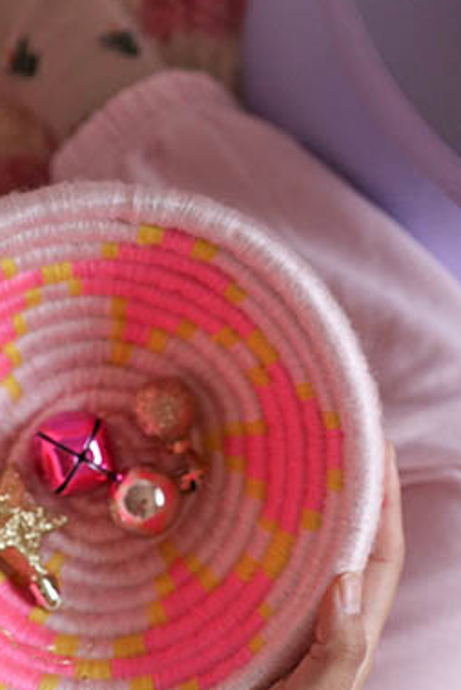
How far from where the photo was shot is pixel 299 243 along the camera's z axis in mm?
752

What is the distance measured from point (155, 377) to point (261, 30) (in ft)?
1.05

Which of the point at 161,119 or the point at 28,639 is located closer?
the point at 28,639

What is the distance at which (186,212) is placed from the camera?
0.55 m

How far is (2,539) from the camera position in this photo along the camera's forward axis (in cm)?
58

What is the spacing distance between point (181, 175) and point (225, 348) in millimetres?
213

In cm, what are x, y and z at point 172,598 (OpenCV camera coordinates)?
(-3, 11, 60)

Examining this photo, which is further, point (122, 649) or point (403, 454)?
point (403, 454)

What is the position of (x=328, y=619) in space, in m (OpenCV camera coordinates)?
(0.04, 0.11, 0.51)

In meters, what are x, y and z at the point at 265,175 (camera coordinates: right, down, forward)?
(0.02, -0.09, 0.77)

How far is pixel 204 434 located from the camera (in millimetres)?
630

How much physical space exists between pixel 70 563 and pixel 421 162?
248 millimetres

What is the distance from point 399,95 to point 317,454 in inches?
6.7

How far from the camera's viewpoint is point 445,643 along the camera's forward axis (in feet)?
2.41

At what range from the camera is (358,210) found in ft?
2.48

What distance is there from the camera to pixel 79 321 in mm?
616

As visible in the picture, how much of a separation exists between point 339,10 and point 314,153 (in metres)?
0.18

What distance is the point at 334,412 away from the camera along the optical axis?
536 mm

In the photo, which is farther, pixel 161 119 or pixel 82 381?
pixel 161 119

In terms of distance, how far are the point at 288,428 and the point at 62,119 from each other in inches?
15.0

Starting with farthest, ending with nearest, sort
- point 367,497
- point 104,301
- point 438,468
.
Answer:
point 438,468 > point 104,301 > point 367,497

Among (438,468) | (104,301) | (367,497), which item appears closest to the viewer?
(367,497)

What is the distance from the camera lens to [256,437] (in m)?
0.60
